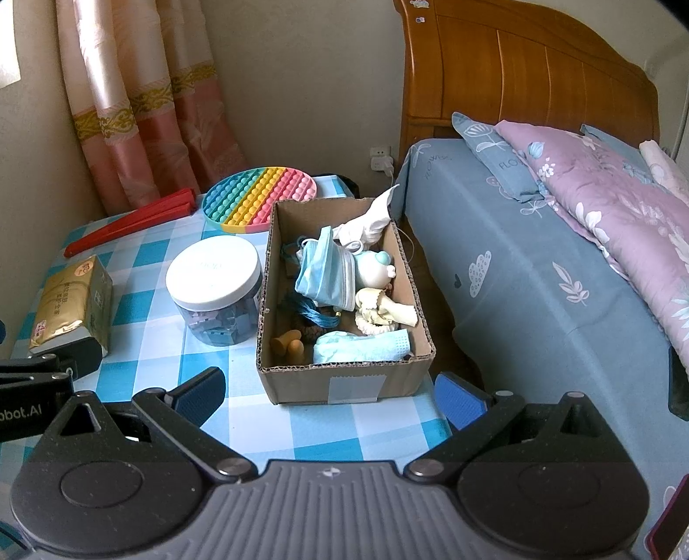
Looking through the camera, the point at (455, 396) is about twelve centimetres away.
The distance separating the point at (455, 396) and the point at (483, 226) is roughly sixty-six centimetres.
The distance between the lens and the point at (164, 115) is fifty-six centimetres.
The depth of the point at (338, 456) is twenty-three centimetres.
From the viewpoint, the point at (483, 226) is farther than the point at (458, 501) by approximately sixty-five centimetres.
